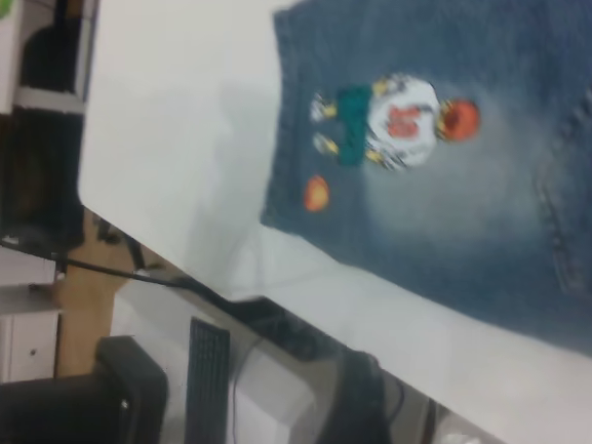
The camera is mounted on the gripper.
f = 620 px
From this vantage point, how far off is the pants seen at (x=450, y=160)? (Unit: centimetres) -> 36.4 centimetres
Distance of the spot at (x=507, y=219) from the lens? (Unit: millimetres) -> 339 millimetres
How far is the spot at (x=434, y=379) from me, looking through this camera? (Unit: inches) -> 16.2 inches
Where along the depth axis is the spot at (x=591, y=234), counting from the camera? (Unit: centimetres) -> 30.8 centimetres
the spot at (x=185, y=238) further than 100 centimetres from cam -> no
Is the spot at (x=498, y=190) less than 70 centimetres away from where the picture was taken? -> yes
